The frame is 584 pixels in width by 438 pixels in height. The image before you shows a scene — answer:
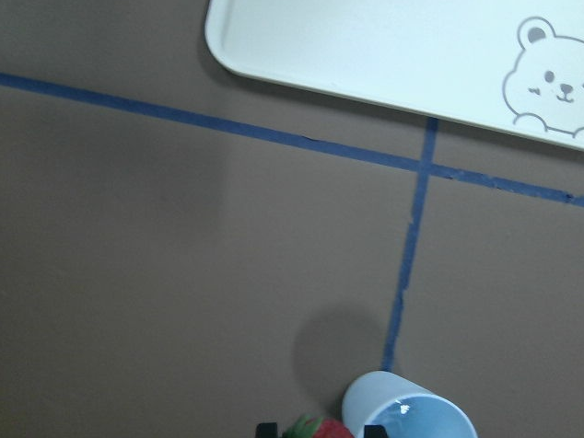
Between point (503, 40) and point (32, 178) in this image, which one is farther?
point (503, 40)

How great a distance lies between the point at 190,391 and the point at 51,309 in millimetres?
120

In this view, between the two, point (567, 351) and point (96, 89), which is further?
point (567, 351)

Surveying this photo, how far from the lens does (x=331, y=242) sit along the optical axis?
0.339 metres

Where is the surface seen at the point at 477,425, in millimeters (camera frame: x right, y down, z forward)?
(148, 165, 341)

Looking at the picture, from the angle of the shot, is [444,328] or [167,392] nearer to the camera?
[167,392]

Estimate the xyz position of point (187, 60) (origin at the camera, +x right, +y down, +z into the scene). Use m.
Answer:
(-0.082, -0.125, 0.337)

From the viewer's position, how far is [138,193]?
32.8cm

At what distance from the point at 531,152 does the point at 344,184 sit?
0.162 meters

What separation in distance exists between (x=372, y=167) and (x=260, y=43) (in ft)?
0.438

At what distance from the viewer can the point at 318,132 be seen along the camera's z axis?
0.343m

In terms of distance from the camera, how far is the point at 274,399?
329mm

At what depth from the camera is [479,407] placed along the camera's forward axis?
34.2cm

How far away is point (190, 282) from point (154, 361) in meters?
0.065

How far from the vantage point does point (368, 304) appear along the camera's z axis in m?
0.339

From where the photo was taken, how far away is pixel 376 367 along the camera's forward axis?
33.7 centimetres

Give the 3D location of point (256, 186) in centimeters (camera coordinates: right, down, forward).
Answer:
(-2.8, -2.6, 33.7)

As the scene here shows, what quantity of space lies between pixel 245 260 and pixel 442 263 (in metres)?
0.158

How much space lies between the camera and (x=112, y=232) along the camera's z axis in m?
0.325

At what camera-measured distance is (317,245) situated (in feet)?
1.110

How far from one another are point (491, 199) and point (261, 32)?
23.1cm
